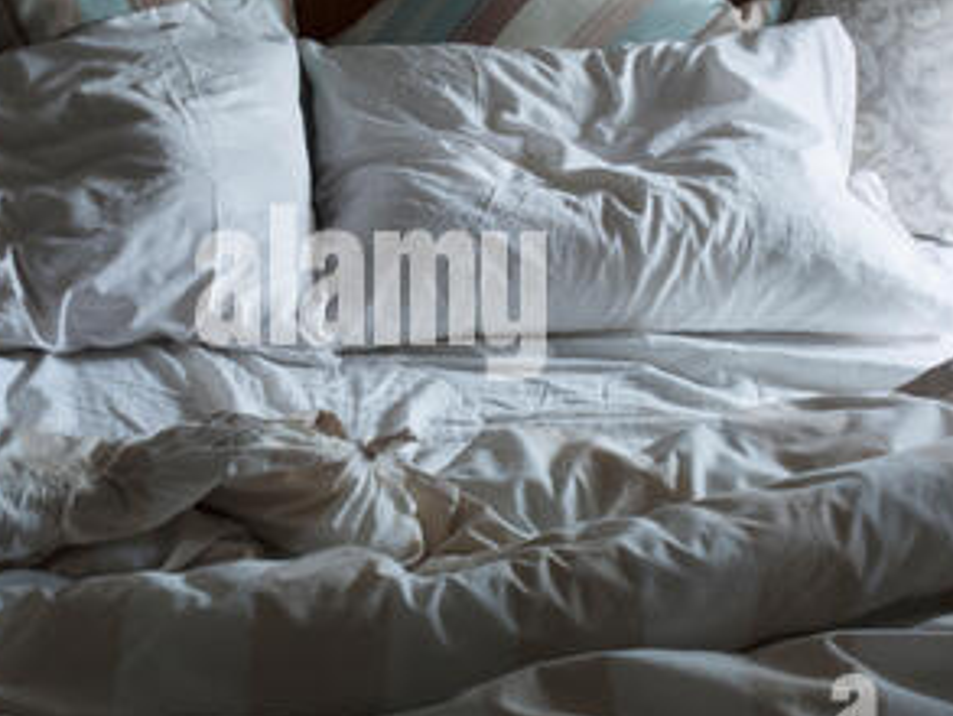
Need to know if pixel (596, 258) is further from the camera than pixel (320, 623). yes
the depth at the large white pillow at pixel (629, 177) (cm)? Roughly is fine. approximately 267 cm
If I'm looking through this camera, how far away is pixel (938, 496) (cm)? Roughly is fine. approximately 200 cm
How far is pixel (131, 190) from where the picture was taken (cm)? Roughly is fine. approximately 259 cm
